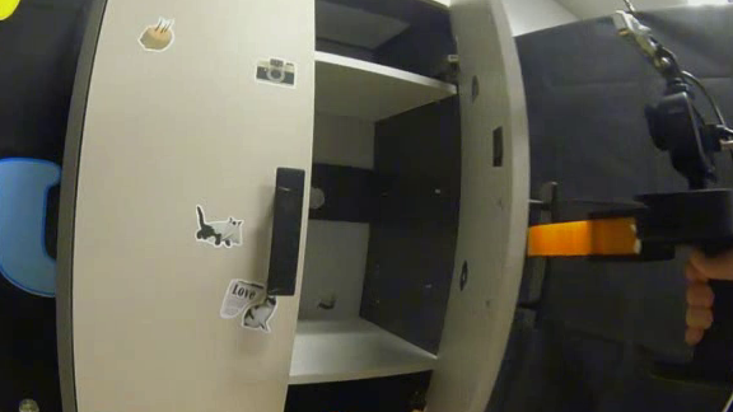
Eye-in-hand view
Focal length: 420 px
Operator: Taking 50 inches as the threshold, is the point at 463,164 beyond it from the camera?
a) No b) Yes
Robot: a
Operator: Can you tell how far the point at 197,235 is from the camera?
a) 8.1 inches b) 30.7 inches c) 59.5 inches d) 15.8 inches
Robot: d
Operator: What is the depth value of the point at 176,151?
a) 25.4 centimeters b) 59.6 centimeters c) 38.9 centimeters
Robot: c
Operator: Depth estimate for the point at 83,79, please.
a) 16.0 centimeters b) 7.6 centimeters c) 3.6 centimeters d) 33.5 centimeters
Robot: d
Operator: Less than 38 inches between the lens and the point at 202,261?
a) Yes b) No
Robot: a
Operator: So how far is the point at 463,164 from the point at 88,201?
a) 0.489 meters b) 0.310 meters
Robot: a
